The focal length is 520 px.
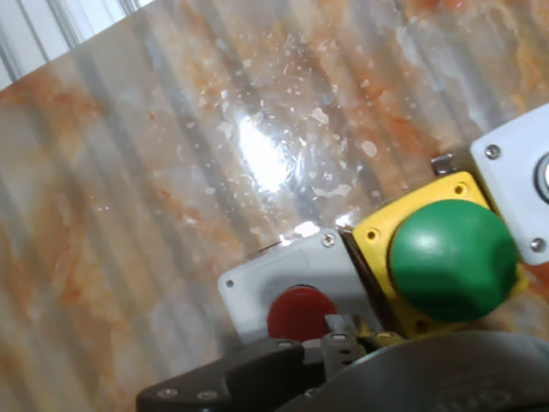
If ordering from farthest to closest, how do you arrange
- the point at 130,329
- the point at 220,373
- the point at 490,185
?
the point at 130,329, the point at 490,185, the point at 220,373

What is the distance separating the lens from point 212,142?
0.34 m

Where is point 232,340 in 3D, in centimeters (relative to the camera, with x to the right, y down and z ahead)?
(-2.8, 8.9, 34.2)

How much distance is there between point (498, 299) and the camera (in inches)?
10.10

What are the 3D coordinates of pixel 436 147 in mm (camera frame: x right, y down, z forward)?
(106, -39, 345)

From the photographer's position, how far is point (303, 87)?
1.134ft

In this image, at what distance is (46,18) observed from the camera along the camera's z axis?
1.143 feet

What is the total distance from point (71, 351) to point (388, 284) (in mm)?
215

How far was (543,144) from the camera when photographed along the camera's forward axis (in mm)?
271

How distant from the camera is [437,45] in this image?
34.6 cm

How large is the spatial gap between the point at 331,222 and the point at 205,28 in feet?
0.51

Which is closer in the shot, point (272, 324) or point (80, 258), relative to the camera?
point (272, 324)

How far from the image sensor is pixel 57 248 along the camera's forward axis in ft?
1.13

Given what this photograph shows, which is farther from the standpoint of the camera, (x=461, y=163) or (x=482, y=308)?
(x=461, y=163)

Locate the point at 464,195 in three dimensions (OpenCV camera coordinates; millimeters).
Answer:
(101, -6, 280)

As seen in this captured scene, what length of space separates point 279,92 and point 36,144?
0.552 ft

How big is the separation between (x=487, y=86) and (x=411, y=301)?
0.17 metres

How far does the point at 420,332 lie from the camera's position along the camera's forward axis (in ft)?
0.91

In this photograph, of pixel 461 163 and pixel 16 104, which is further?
pixel 16 104

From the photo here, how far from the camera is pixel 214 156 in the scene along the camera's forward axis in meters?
0.34

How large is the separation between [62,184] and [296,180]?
0.16 m

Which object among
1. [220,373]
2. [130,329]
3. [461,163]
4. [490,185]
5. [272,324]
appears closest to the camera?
[220,373]

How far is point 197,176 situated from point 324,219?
89 mm
